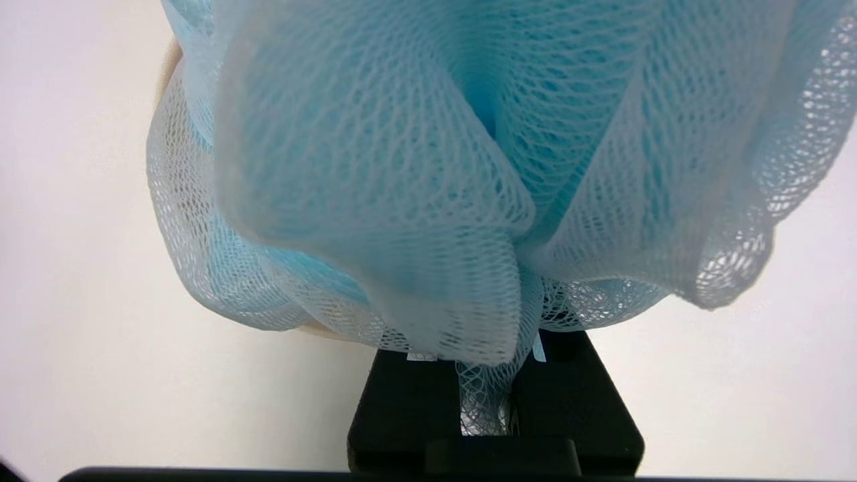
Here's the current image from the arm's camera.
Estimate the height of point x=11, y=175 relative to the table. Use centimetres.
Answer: Approximately 0.0 centimetres
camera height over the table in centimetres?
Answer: Approximately 26.1 centimetres
